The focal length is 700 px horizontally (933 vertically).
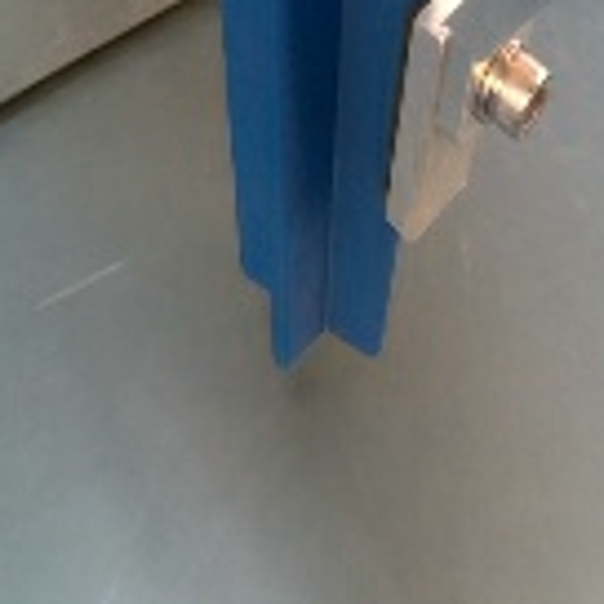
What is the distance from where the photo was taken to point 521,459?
7.84 inches

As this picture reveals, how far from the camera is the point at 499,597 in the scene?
183 mm

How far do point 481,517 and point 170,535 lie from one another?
0.276 ft

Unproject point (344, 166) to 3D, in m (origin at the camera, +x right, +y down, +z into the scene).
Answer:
(0.009, -0.022, 0.147)

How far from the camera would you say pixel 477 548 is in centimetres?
18.8

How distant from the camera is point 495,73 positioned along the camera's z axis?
0.109 meters

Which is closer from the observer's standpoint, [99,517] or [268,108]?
[268,108]

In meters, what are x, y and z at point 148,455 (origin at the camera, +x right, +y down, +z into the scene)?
(-0.044, 0.032, 0.199)

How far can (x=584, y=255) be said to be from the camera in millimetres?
230

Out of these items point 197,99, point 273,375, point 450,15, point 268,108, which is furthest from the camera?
point 197,99

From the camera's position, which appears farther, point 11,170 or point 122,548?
point 11,170

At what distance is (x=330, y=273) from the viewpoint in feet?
0.558

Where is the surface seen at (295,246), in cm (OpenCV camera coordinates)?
(-0.2, -1.0, 15.7)

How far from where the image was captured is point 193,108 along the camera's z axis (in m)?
0.258

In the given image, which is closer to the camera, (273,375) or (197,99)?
(273,375)

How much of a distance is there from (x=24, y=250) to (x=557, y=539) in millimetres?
176

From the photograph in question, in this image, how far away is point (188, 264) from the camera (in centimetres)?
22.7

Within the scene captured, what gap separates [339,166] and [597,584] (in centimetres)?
10.9

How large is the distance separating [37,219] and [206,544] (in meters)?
0.106

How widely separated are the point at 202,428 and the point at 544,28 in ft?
0.609

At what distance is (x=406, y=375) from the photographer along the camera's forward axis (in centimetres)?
21.0

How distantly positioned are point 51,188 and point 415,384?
0.441ft

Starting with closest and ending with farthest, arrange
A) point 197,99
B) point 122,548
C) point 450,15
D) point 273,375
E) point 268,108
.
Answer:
point 450,15 < point 268,108 < point 122,548 < point 273,375 < point 197,99
